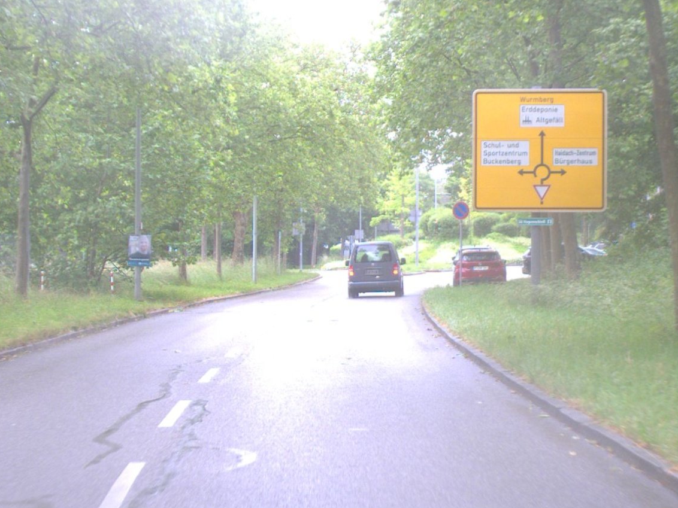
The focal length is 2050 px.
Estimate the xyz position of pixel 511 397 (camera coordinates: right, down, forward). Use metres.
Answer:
(1.84, 1.51, 21.80)

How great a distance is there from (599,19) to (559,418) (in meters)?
29.1

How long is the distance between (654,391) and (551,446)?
3.01 m

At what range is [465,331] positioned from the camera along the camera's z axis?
3614 cm

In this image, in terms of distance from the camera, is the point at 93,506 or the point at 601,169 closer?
the point at 93,506

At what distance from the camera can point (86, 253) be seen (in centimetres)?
7282

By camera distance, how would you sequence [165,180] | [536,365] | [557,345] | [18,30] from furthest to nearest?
1. [165,180]
2. [18,30]
3. [557,345]
4. [536,365]

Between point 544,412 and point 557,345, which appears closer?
point 544,412

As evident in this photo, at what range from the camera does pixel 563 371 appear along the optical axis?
896 inches

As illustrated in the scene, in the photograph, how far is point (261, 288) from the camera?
79194mm

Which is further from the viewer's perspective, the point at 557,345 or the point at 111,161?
the point at 111,161

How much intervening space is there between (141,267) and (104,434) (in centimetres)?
4571

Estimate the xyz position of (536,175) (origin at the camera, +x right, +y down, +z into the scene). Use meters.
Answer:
(4.09, -1.61, 42.48)

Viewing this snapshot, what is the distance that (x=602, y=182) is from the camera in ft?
139

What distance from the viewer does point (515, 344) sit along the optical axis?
2857 cm

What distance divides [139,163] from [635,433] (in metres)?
43.1

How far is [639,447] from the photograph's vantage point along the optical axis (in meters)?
15.6

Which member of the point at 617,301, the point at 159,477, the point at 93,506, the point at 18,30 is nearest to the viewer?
the point at 93,506

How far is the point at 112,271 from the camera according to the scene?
61766 mm

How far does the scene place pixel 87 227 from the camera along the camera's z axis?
234ft

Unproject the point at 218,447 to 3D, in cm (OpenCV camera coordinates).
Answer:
(-94, 150, 1597)

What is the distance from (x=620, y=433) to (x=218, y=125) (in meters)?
47.2

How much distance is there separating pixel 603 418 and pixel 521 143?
24.9 metres
